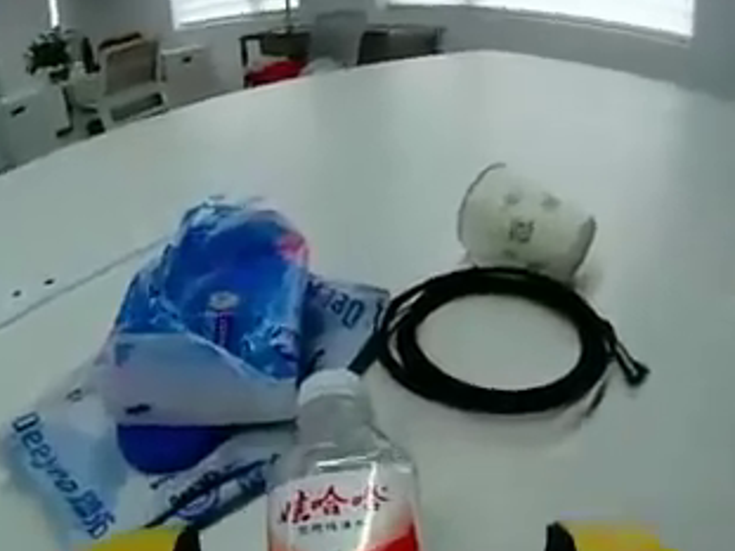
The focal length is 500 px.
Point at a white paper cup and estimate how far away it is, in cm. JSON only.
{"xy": [514, 218], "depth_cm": 33.2}
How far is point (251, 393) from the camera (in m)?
0.215
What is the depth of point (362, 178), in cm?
52.4
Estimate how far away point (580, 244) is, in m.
0.329
